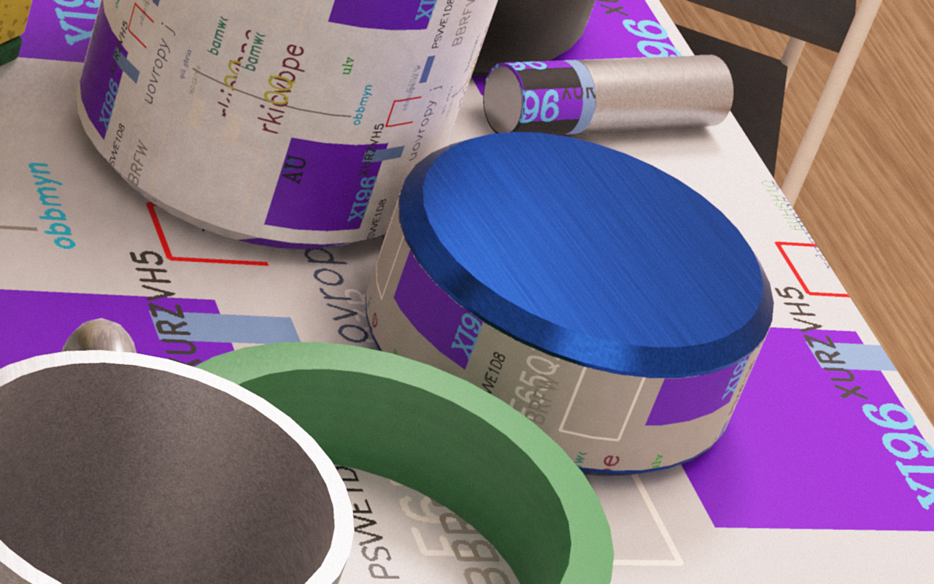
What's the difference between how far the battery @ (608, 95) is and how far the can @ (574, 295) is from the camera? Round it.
12 centimeters
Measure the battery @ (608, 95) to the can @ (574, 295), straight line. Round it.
13 centimeters
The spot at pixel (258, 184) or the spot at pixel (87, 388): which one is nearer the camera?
The spot at pixel (87, 388)
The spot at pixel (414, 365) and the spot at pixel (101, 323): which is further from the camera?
The spot at pixel (414, 365)
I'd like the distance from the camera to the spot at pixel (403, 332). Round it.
64 centimeters
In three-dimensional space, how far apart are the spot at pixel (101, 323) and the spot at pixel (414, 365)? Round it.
11 centimeters
